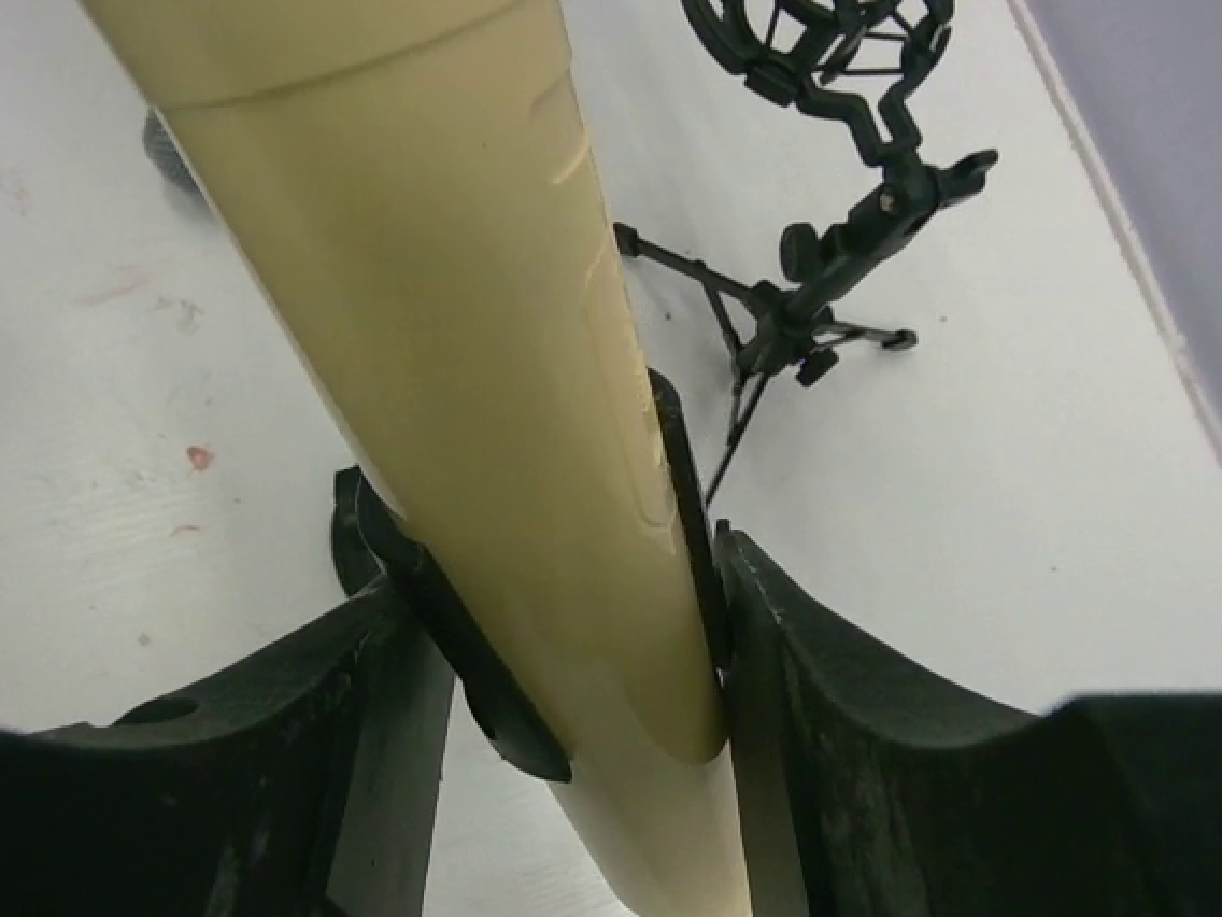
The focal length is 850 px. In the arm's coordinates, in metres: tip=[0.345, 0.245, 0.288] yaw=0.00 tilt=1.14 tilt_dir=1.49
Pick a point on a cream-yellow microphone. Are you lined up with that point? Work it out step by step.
Cream-yellow microphone: at (358, 78)
Spot straight below the gripper: (590, 551)
Gap right in the picture ≈ -0.030 m
Gap up in the picture ≈ 0.026 m
Picture right, in the arm's axes = (cos(yaw), sin(yaw)) = (cos(0.00), sin(0.00)) = (1.000, 0.000)
Picture up, in the arm's axes = (-sin(yaw), cos(yaw)) = (0.000, 1.000)
Move = gap right × picture right + gap up × picture up = -0.030 × (1.000, 0.000) + 0.026 × (0.000, 1.000) = (-0.030, 0.026) m
Target = tip + move = (0.345, 0.245) + (-0.030, 0.026) = (0.315, 0.271) m
Distance to move = √((-0.030)² + 0.026²) = 0.040 m
Lined up (within 0.02 m)? 0.040 ≥ 0.02, so no
